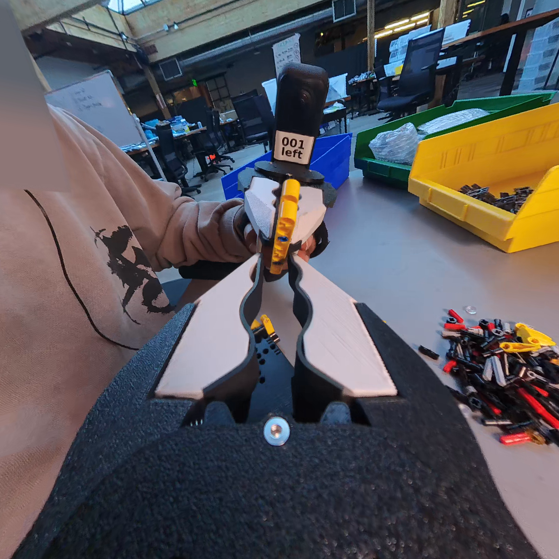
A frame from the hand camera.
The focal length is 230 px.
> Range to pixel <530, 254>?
27.2 cm
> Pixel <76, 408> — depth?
17.2 cm
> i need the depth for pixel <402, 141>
44.2 cm
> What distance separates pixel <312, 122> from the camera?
22.4 cm
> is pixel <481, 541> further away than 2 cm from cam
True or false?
true
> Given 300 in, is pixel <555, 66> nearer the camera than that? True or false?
true
